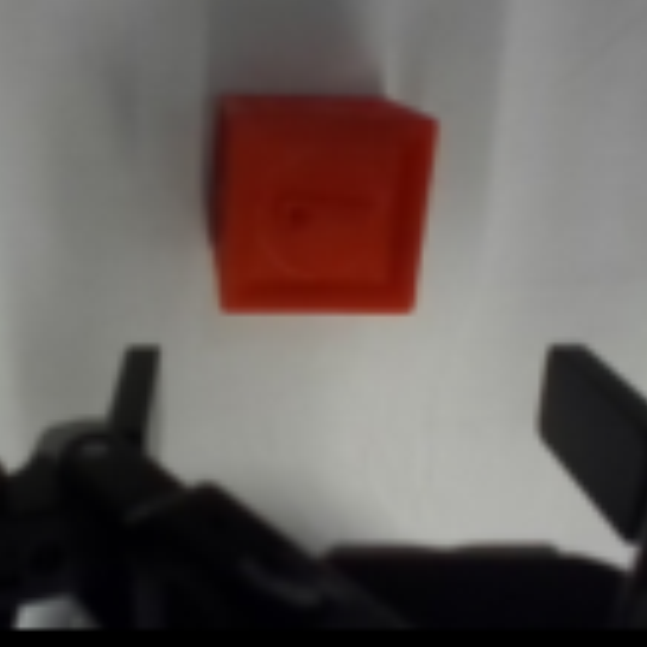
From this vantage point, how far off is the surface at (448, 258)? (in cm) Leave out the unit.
25.7
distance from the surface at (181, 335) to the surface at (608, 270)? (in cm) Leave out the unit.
15.3
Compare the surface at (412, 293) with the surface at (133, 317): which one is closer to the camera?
surface at (412, 293)
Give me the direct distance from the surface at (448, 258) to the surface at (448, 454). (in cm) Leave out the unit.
7.8
